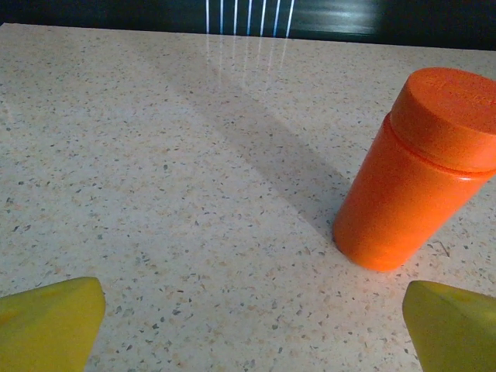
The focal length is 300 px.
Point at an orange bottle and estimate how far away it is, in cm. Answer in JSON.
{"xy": [431, 156], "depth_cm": 12.1}
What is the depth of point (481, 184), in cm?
12.7
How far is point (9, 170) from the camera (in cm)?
21.6
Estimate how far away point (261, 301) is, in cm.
16.9
